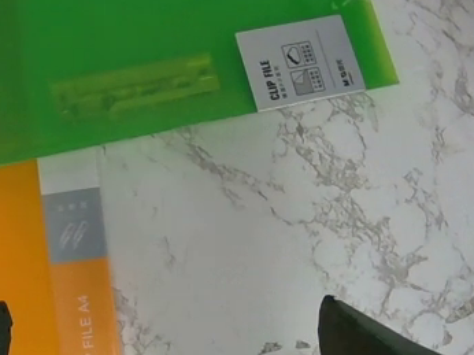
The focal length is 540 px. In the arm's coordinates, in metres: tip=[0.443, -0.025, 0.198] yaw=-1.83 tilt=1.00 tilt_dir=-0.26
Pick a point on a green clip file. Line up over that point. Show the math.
Green clip file: pixel (106, 40)
Where the gripper would land: (166, 313)
Gap right in the picture ≈ -0.035 m
Gap up in the picture ≈ 0.166 m
Picture right, in the arm's axes = (cos(yaw), sin(yaw)) = (cos(-1.83), sin(-1.83)) = (-0.256, -0.967)
Picture up, in the arm's axes = (-sin(yaw), cos(yaw)) = (0.967, -0.256)
Move = gap right × picture right + gap up × picture up = -0.035 × (-0.256, -0.967) + 0.166 × (0.967, -0.256) = (0.169, -0.009) m
Target = tip + move = (0.443, -0.025) + (0.169, -0.009) = (0.612, -0.034) m
Distance to move = √(0.169² + (-0.009)²) = 0.169 m
Lined up before moving (within 0.02 m)? 0.169 ≥ 0.02, so no
